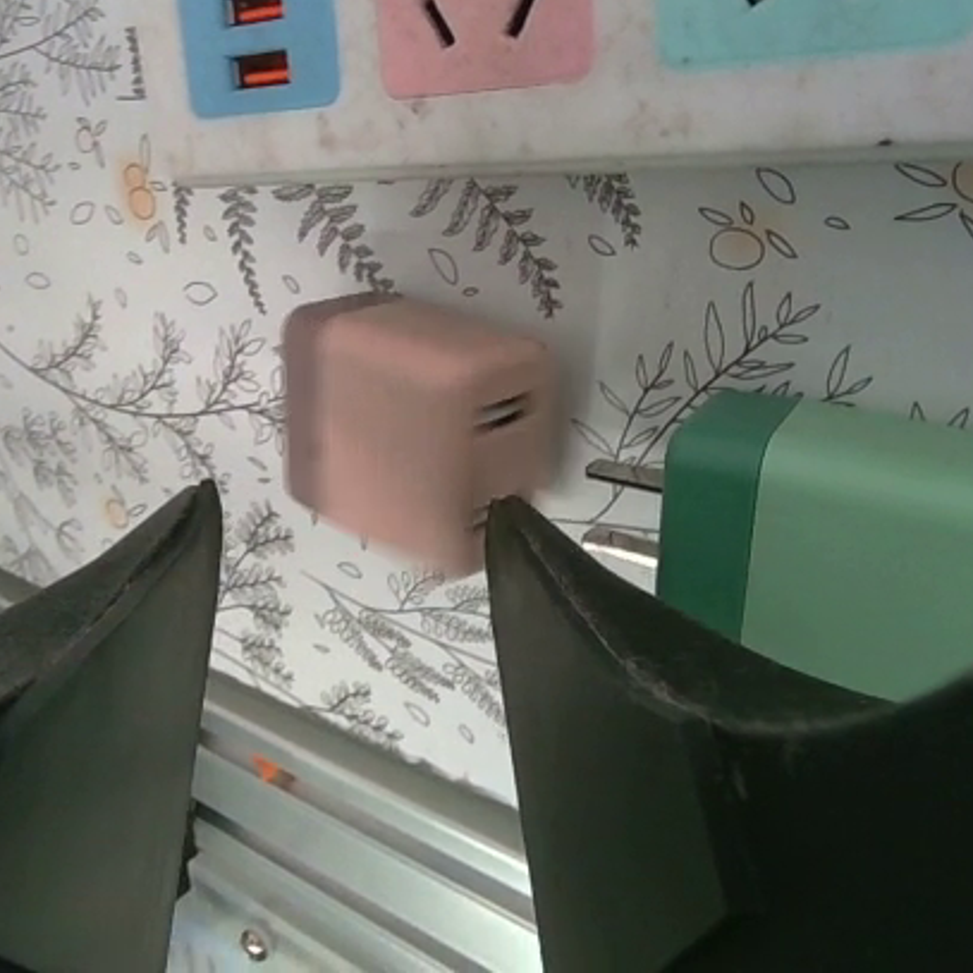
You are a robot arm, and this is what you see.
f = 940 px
> Someone behind the camera is looking at the green plug at <861, 543>. Which way should they turn their head to see the pink plug at <419, 424>, right or left?
Left.
> Which side of the green plug at <861, 543> is the midpoint between the green plug at <861, 543> and the pink plug at <419, 424>, right or left?
Left.
> If this picture were projected onto a screen, which side would the floral table cover at <25, 304> be on for the audience in front: left or right?
Left.
